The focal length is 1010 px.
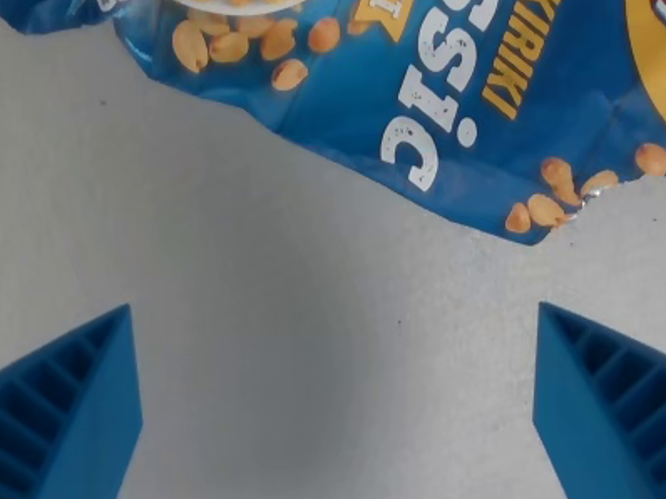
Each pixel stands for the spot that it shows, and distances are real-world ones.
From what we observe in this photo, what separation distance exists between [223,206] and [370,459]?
0.112 metres

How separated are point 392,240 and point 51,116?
0.118 m

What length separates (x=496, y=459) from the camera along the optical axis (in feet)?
1.234

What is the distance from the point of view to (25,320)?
0.353 m

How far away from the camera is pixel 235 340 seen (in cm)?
35.7

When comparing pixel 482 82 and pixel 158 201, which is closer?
pixel 482 82

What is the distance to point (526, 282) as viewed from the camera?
35.0cm

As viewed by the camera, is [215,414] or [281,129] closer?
[281,129]

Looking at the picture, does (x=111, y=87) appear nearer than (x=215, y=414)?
Yes

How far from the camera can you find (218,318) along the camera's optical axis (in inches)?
13.94

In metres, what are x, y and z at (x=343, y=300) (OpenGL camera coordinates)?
(0.004, -0.018, -0.352)

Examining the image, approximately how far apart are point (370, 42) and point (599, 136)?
7.3 centimetres

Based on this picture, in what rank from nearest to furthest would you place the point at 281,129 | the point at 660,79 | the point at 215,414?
the point at 660,79
the point at 281,129
the point at 215,414

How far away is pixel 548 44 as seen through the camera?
0.978ft

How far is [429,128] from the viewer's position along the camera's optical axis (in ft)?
1.017

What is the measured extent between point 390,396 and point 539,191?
0.101 m

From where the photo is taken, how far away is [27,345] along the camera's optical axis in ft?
1.171

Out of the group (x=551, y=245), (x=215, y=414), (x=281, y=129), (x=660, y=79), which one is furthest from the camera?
(x=215, y=414)

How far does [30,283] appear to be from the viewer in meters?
0.348

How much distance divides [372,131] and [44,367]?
19.7 cm

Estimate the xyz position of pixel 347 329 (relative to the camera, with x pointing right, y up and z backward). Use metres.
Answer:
(0.005, -0.028, -0.356)

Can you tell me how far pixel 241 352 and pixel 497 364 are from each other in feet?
0.302

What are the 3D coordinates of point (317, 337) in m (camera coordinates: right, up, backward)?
(-0.006, -0.031, -0.357)
